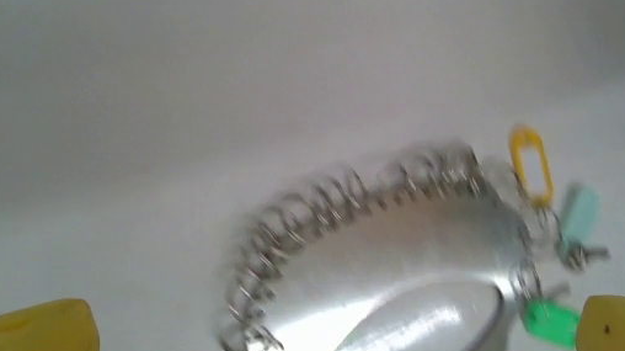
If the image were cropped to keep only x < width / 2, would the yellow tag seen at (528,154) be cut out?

yes

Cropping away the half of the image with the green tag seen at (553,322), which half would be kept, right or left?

left

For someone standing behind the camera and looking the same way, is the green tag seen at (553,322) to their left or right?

right

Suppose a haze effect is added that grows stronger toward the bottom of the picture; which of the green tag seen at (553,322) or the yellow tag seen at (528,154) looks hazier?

the green tag

